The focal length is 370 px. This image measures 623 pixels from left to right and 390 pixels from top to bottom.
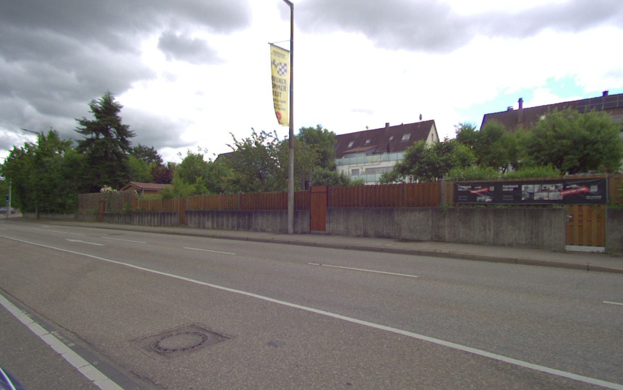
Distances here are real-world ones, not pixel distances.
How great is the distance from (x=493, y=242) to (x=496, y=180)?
1.98m

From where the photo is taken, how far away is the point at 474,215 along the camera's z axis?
1257cm

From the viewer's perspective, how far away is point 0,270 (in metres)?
8.68

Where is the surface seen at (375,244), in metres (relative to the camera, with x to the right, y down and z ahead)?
(2.16, 1.62, 12.42)

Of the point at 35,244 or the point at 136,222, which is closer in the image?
the point at 35,244

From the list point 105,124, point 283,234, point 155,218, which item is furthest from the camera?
point 105,124

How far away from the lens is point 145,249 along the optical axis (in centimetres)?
1278

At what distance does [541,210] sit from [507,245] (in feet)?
4.70

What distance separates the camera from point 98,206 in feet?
113

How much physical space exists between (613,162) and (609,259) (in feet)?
42.2

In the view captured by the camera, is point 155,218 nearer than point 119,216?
Yes

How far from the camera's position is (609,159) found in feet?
62.3

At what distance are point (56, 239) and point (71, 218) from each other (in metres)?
25.5

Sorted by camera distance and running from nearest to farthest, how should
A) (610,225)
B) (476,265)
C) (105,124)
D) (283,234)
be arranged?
(476,265)
(610,225)
(283,234)
(105,124)

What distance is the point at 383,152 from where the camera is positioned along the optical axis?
51.0m

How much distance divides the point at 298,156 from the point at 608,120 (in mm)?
17714

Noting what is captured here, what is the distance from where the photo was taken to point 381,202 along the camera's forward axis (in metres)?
15.1

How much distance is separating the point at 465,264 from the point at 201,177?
97.3 feet

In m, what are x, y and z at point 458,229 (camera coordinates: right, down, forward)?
(5.13, 1.18, 12.88)

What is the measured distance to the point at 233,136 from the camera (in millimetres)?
26064

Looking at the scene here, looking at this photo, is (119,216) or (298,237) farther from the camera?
(119,216)

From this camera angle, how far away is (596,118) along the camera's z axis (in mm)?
18527

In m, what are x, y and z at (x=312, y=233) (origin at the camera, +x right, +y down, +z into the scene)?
(0.06, 1.75, 17.20)
